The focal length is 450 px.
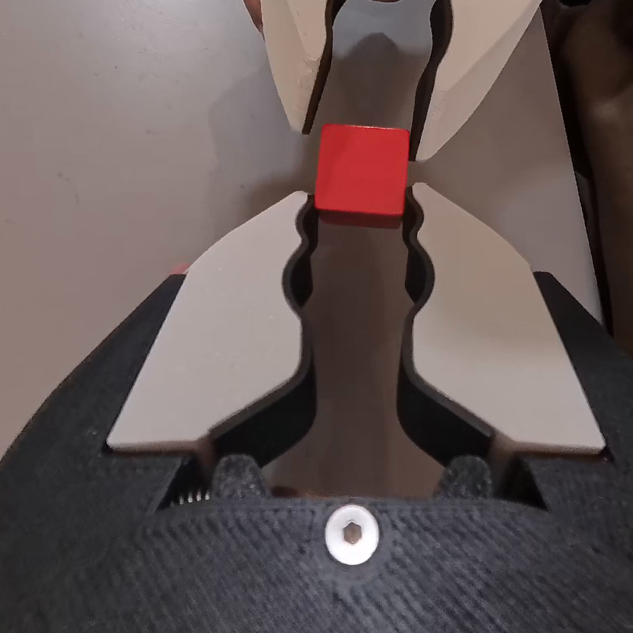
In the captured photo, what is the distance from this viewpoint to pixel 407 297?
0.20 metres

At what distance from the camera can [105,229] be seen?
0.17m

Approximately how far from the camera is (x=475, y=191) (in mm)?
212

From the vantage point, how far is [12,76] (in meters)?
0.17

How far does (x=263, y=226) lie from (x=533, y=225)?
0.17 meters

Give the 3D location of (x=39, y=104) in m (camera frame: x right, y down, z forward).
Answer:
(-0.106, -0.084, 0.171)

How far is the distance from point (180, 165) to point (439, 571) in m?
0.17

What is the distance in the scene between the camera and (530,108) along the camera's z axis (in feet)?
0.75

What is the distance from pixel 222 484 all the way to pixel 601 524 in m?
0.05

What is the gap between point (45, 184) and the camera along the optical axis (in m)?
0.17

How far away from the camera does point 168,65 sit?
0.603ft

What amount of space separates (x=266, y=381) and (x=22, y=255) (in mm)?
133

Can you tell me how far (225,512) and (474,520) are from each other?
2.9 cm

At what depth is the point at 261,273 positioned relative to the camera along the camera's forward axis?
0.314 ft

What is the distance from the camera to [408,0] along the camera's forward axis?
219 millimetres

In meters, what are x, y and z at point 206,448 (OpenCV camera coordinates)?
(-0.015, 0.017, 0.070)

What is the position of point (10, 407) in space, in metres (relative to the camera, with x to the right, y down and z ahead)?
(-0.094, 0.025, 0.159)

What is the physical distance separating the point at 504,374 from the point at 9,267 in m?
0.16
